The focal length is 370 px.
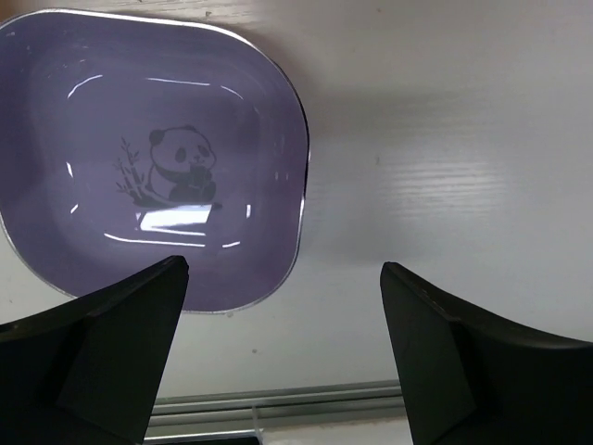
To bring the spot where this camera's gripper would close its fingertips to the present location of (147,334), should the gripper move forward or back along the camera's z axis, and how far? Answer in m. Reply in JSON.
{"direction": "back", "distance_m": 0.036}

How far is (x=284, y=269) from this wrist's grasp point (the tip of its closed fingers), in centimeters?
4.9

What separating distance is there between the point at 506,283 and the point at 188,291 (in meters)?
0.210

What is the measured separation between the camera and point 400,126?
19.4 centimetres

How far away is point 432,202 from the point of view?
216 millimetres

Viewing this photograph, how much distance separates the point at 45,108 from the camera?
17.5 cm

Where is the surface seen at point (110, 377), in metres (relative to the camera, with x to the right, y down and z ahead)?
(-0.047, 0.039, 0.091)

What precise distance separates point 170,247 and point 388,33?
16.8 cm

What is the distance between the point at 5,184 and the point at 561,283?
33.8cm

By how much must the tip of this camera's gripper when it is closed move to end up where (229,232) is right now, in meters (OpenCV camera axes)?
(-0.034, -0.013, 0.070)

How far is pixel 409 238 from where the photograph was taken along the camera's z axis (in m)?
0.227

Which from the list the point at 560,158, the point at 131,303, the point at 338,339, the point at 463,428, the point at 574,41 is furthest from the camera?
the point at 338,339

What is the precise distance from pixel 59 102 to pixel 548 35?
0.792 feet

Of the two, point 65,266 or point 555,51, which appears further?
point 65,266

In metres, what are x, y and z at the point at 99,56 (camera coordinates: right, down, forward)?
(-0.091, -0.078, 0.165)

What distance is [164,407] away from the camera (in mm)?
302

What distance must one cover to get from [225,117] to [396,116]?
0.089 metres

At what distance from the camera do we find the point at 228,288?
21.6cm

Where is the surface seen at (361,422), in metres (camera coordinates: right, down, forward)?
(0.056, 0.168, 0.310)

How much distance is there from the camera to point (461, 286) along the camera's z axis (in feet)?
0.812

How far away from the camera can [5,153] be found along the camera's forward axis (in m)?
0.170

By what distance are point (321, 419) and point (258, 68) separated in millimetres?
282

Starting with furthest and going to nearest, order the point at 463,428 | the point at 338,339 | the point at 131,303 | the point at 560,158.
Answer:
1. the point at 338,339
2. the point at 560,158
3. the point at 131,303
4. the point at 463,428

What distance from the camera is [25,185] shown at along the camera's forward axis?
18.2 cm

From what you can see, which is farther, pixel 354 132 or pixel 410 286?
pixel 354 132

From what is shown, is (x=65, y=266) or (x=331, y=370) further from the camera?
(x=331, y=370)

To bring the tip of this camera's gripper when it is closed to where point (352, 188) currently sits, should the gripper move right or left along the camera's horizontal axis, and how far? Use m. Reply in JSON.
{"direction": "right", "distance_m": 0.038}
